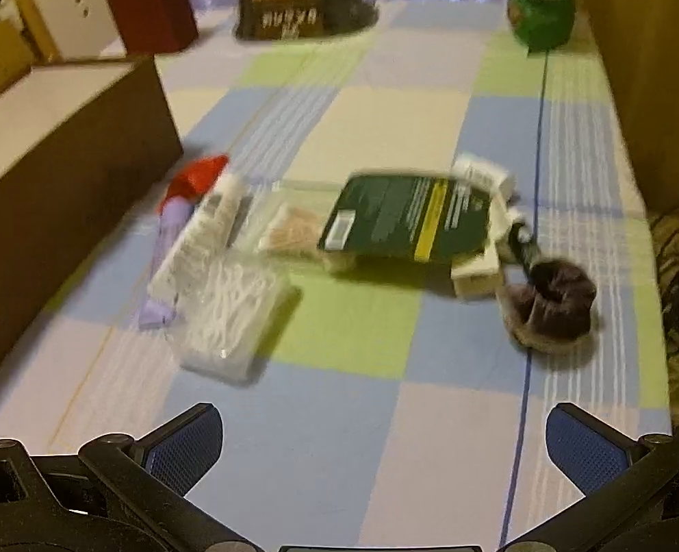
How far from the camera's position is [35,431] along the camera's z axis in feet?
1.033

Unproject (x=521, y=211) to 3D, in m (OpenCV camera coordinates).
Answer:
(0.142, -0.051, 0.384)

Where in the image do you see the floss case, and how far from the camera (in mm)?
(235, 317), 330 mm

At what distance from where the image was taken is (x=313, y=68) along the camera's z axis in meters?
0.594

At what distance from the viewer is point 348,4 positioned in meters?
0.631

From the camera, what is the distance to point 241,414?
30.8 cm

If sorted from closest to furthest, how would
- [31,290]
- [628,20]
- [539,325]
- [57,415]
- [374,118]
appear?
[539,325] < [57,415] < [31,290] < [374,118] < [628,20]

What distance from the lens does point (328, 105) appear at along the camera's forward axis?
531 mm

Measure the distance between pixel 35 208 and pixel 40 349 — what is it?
113 millimetres

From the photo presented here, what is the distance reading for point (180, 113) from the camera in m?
0.575

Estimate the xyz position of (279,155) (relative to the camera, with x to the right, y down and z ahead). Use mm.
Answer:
(-58, -116, 482)

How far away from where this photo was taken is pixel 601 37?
26.28 inches

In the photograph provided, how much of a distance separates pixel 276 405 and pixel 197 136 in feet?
1.121

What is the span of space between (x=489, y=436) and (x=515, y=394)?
32 millimetres

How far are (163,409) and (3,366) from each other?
17.3 cm

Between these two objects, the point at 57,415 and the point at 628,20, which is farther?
the point at 628,20

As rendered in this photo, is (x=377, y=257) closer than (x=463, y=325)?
No

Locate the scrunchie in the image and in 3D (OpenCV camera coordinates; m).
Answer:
(553,303), at (0.128, 0.017, 0.290)

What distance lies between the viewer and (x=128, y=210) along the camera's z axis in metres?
0.462
